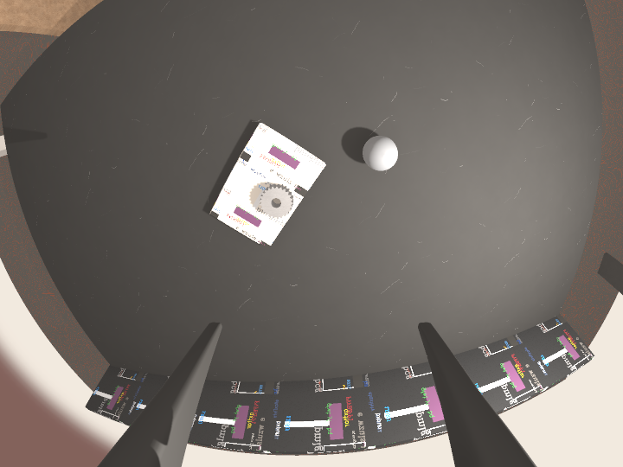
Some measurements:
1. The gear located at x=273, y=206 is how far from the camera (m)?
0.420 metres.
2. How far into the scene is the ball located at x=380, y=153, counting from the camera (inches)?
14.2 inches.
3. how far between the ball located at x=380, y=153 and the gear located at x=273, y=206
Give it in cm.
18.9 centimetres.
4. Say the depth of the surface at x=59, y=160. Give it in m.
0.404 metres.
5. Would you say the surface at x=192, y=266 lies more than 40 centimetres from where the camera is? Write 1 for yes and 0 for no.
1
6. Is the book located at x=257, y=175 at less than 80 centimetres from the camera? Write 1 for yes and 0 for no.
1
